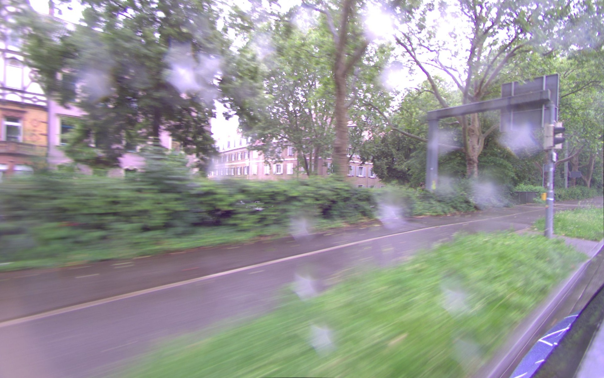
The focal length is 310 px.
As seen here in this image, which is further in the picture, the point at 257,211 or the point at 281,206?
the point at 281,206

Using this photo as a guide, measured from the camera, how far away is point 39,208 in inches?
183

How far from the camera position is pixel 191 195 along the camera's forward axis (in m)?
6.17

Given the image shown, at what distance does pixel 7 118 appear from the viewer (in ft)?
86.2

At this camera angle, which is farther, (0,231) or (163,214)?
(163,214)

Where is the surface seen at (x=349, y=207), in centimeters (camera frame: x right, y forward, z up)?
(158, 968, -64)

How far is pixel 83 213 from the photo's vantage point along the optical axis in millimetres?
5156

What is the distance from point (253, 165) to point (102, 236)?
54.6 meters

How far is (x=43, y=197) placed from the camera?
4.65m

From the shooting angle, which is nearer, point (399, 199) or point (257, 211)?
point (257, 211)

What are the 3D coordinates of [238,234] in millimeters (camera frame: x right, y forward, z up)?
(-1305, 6823, -1028)

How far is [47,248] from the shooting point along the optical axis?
4672 mm

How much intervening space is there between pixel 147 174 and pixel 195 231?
144 cm

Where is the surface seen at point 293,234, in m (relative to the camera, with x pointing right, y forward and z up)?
(-0.12, 7.67, -1.15)

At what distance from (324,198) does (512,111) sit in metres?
9.34

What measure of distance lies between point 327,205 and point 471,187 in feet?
33.2

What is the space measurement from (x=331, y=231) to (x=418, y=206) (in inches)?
206

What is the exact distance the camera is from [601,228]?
10018mm

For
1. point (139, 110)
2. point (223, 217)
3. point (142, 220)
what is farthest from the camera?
point (139, 110)

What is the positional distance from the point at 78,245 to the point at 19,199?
1.02 m

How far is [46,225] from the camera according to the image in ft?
15.3

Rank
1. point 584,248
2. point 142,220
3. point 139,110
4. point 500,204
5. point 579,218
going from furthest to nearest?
point 500,204
point 139,110
point 579,218
point 584,248
point 142,220

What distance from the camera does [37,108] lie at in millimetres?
23634
